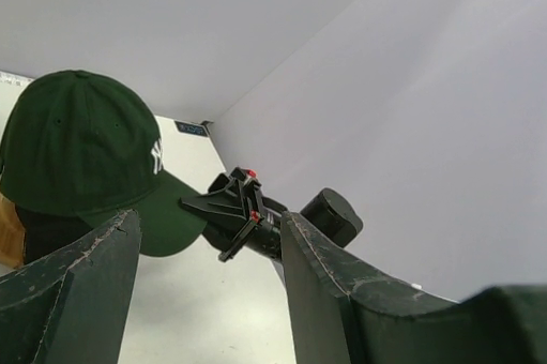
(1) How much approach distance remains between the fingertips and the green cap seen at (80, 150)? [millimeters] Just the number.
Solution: 191
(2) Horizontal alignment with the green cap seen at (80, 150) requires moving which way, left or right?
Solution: left
